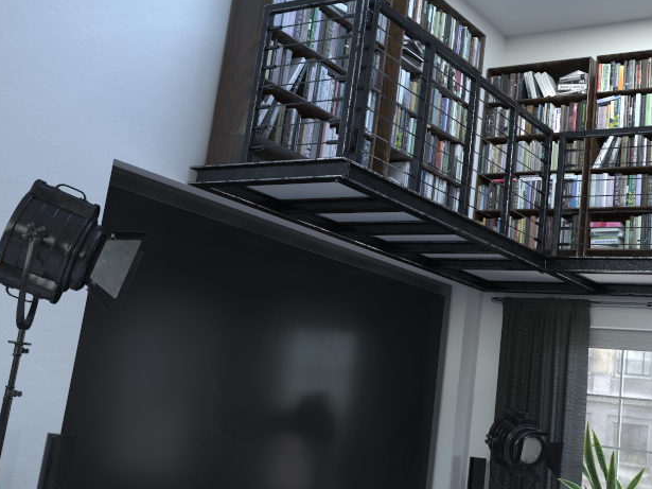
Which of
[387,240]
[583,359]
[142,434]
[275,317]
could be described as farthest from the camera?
[583,359]

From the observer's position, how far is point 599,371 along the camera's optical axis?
21.8 ft

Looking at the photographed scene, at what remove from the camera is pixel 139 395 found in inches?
183

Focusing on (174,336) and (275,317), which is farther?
(275,317)

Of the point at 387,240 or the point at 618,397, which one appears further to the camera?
the point at 618,397

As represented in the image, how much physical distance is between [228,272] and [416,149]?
1.23 m

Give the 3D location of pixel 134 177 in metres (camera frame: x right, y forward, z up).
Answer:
(-0.92, 4.59, 0.32)

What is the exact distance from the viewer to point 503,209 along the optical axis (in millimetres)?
5480

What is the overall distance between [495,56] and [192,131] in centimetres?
344

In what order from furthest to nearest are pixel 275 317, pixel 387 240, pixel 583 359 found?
pixel 583 359 → pixel 387 240 → pixel 275 317

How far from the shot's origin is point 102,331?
4.46m

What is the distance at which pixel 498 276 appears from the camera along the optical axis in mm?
6818

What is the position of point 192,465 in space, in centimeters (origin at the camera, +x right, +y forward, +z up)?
(-67, 492, -111)

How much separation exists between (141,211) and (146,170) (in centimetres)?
24

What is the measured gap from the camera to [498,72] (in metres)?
7.26

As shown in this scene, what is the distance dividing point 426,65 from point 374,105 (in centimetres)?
77

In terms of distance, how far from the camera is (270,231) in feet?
17.7

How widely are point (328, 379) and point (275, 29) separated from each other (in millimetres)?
2244

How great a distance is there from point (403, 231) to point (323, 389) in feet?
3.83

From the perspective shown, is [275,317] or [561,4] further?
[561,4]

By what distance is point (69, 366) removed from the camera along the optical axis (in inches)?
164

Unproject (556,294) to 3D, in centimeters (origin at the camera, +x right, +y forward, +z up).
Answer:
(168, 681, -37)

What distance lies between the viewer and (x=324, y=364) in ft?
19.0
